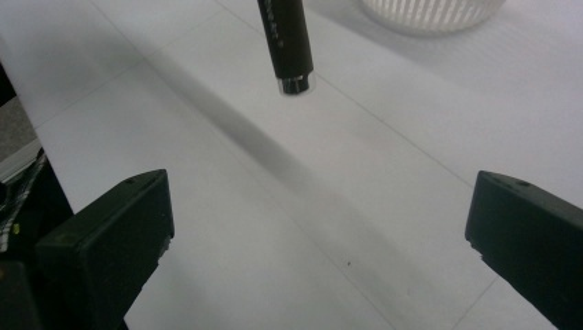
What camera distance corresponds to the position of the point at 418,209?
0.177 metres

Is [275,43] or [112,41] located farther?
[112,41]

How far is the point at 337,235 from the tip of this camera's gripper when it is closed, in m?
0.075

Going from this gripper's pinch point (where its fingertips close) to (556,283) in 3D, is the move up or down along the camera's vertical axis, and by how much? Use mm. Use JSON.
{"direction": "down", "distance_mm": 18}

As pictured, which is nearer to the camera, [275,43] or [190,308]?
[275,43]

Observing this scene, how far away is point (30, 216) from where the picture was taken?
259mm

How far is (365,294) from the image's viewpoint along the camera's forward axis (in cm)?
15.9

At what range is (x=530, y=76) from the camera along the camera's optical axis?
0.212 metres

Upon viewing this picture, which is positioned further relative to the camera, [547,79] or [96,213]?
[547,79]

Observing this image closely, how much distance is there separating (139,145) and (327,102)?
14.5 cm

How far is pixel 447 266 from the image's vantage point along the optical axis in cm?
16.1

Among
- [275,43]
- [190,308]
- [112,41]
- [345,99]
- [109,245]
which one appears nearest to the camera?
[109,245]

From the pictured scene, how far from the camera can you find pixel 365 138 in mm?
205

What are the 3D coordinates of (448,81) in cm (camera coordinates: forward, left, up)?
(21.8, -11.6, 6.1)

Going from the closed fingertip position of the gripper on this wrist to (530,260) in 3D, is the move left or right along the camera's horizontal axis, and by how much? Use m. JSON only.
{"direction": "right", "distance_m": 0.044}

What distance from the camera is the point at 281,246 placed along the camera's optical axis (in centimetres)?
17.7

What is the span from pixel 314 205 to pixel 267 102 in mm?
91

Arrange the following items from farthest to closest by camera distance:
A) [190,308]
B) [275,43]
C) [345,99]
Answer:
[345,99] > [190,308] > [275,43]

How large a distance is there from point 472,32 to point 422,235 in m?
0.176

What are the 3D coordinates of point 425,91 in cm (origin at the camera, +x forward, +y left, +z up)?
(21.7, -9.8, 5.3)

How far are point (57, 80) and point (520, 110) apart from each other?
37.9 centimetres

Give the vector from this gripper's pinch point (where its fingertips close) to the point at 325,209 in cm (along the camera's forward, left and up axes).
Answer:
(7.2, -1.2, -2.1)

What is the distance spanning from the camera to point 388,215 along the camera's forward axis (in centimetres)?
17.8

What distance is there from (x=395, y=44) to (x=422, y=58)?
0.025 meters

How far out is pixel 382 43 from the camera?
0.245 m

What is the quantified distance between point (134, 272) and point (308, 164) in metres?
0.141

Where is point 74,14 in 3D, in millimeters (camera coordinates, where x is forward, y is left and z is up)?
(318, 232, 161)
